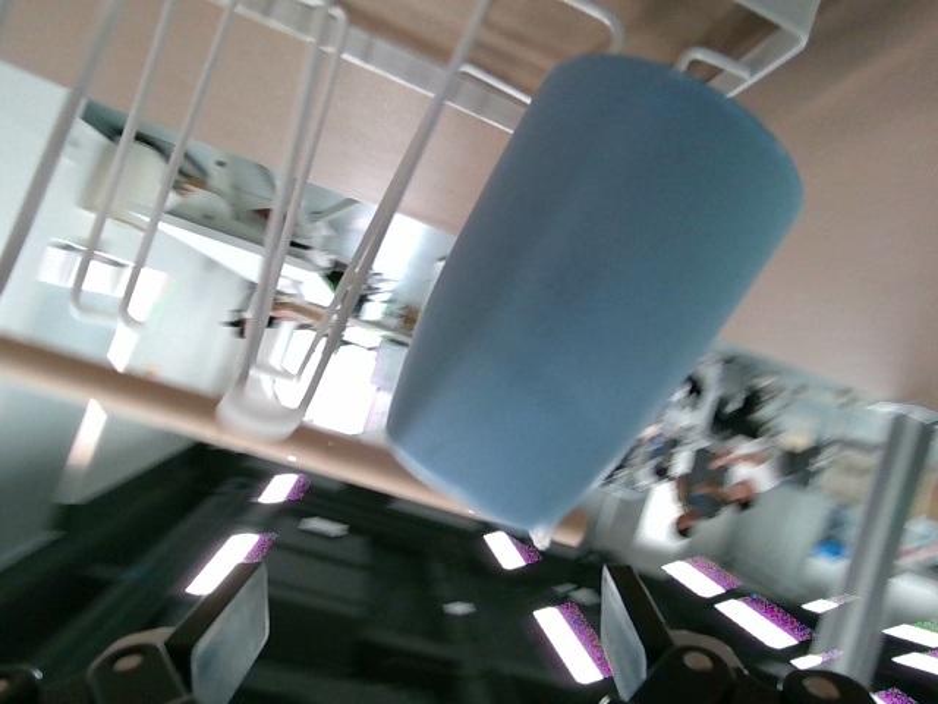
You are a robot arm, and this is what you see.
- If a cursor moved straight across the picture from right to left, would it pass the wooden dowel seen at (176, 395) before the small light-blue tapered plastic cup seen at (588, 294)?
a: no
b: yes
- a: no
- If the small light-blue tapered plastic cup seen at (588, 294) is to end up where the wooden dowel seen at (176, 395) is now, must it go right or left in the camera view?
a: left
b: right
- a: left
